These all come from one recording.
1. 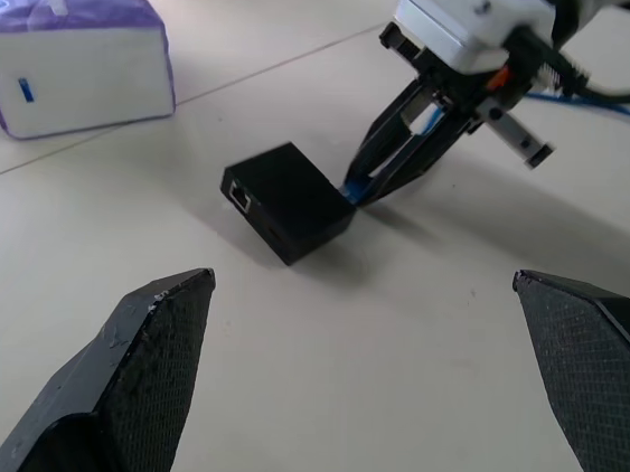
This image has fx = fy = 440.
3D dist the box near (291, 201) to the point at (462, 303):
10.1 cm
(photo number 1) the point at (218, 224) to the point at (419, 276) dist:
10.9 cm
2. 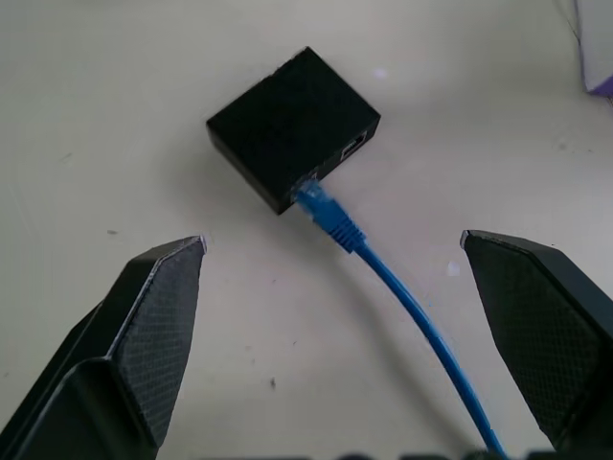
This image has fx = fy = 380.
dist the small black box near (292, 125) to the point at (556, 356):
11.9 cm
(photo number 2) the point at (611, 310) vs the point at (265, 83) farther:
the point at (265, 83)
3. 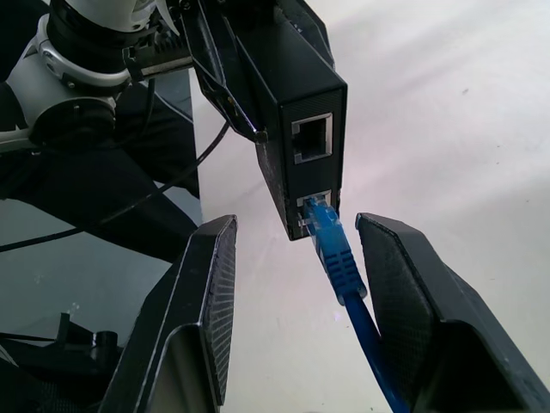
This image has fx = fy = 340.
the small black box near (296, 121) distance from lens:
8.7 cm
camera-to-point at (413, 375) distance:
6.4 cm
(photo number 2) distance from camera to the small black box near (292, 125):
15.3 cm
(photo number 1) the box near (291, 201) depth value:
23.0 cm
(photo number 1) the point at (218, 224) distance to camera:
23.8 cm
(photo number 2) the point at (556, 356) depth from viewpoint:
6.6 cm
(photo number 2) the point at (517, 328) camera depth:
7.7 cm
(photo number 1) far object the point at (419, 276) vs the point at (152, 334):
the point at (419, 276)
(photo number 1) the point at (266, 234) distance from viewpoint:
22.9 cm
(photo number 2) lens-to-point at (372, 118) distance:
15.5 cm
